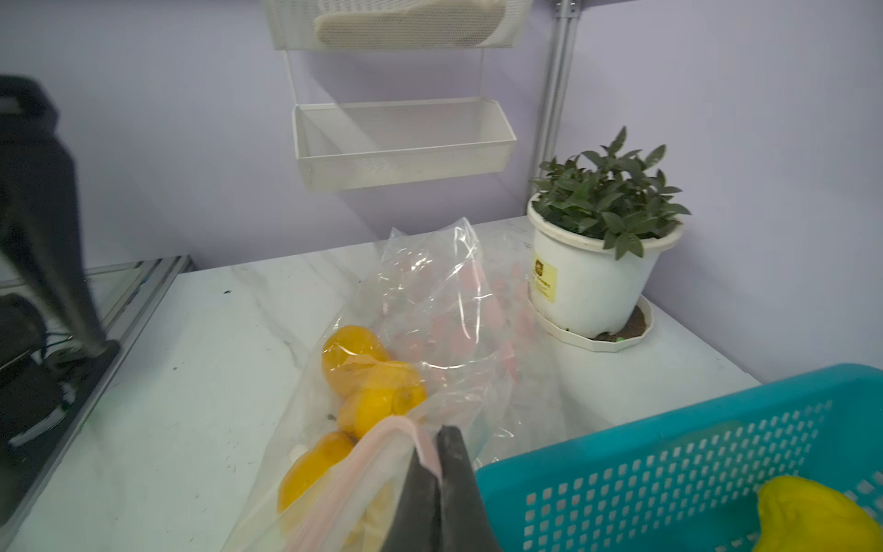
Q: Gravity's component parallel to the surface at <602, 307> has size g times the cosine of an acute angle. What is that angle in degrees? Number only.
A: 6
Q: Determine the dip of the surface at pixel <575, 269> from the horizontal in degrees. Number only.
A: 82
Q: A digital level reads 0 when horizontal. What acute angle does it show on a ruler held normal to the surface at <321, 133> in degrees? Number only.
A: 6
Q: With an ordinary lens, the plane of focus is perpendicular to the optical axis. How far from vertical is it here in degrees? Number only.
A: 34
